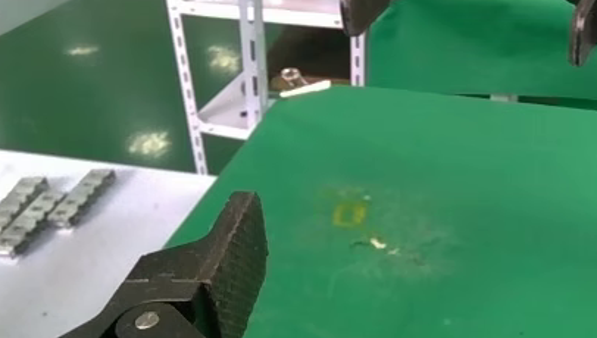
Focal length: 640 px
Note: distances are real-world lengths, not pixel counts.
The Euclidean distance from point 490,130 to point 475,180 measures 0.11m.
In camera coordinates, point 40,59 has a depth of 3.05m.
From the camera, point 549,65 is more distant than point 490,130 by 0.57m.
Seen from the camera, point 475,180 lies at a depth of 0.70m.
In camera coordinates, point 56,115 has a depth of 2.64m.
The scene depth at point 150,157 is 2.36m.
